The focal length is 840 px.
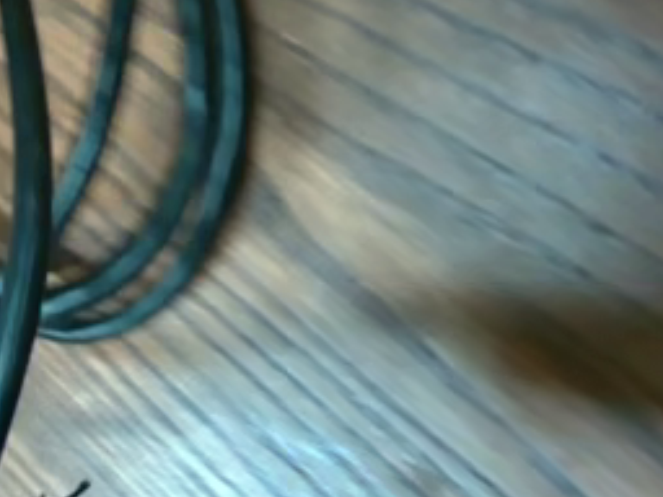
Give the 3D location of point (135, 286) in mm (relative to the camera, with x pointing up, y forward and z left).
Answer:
(-6, 137, 33)

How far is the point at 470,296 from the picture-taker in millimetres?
118

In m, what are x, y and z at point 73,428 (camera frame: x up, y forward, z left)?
(-0.033, 0.150, 0.047)

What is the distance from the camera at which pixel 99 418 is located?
14.7 cm

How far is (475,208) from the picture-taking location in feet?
0.38

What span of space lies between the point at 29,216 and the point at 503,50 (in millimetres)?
71

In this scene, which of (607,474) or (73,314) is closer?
(607,474)

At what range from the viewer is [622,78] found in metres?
0.11

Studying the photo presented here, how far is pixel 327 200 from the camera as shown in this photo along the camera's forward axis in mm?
123

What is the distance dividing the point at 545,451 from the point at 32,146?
86 mm

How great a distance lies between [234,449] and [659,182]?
0.07 meters

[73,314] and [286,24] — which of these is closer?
[286,24]

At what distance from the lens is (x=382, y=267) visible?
12.2 centimetres

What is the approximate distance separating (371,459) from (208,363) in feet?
0.10

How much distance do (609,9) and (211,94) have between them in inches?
2.14

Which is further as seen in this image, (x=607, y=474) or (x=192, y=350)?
(x=192, y=350)

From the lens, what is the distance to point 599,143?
0.11 metres

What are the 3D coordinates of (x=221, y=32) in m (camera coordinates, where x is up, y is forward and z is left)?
(0.032, 0.122, 0.016)

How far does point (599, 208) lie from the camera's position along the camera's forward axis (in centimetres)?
11.0

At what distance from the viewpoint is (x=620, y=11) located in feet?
0.34
